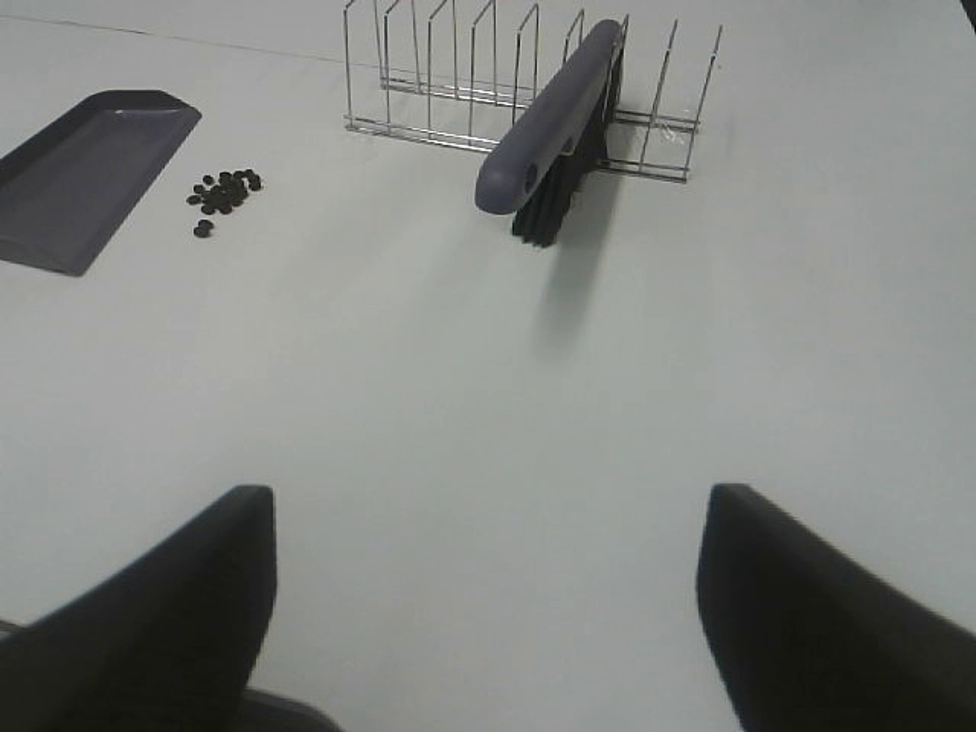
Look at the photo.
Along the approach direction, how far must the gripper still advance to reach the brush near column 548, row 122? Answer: 373 millimeters in the pointing direction.
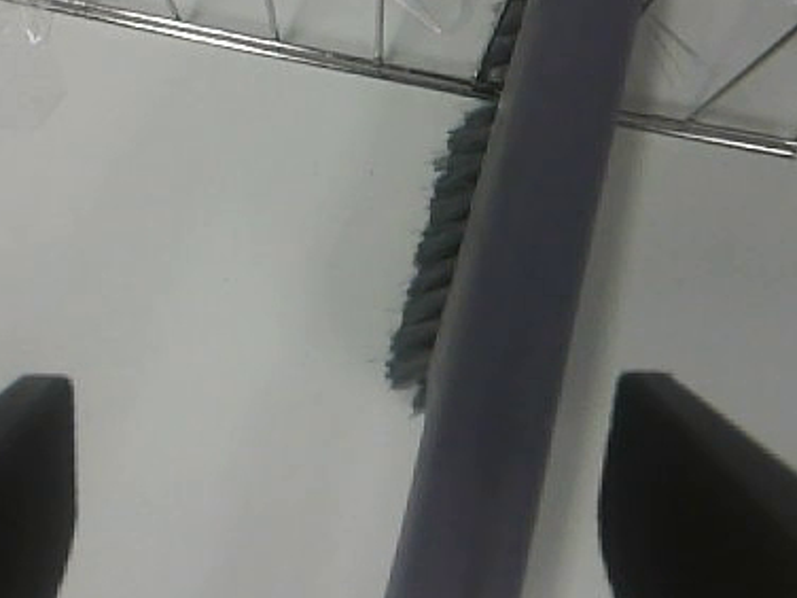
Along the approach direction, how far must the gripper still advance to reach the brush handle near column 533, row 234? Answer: 137 millimeters in the pointing direction.
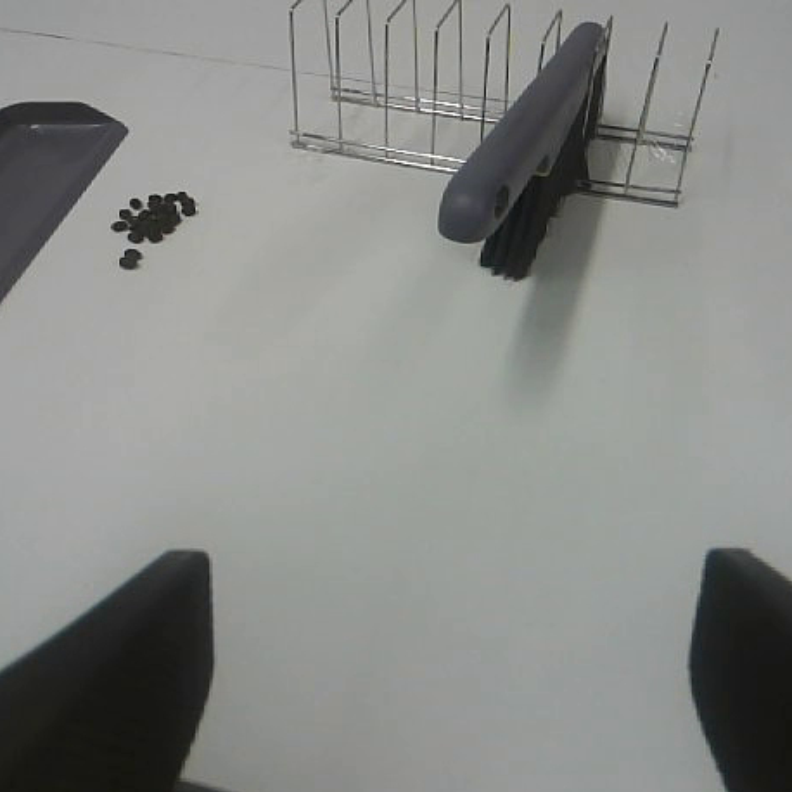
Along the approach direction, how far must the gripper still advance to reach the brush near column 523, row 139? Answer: 375 millimeters in the pointing direction.
